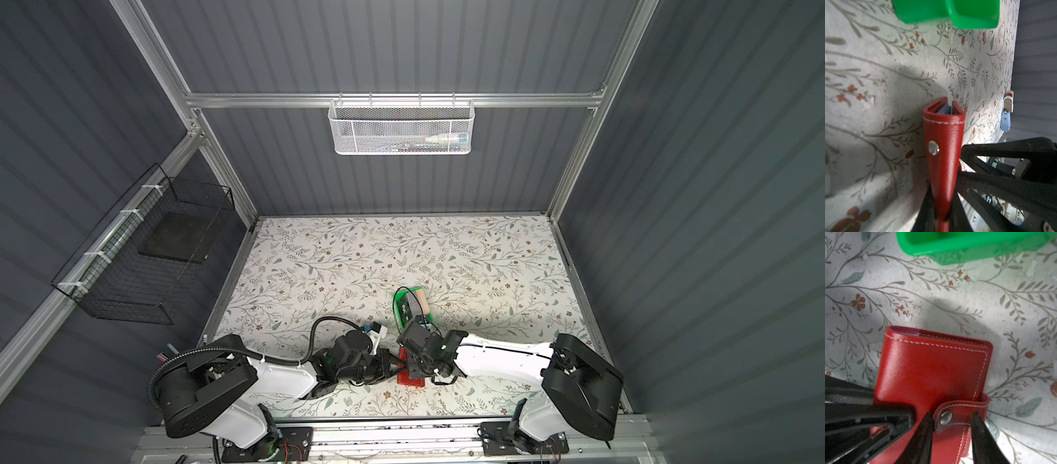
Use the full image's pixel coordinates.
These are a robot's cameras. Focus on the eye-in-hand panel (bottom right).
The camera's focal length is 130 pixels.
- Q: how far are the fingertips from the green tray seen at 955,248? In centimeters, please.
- About 10 cm.
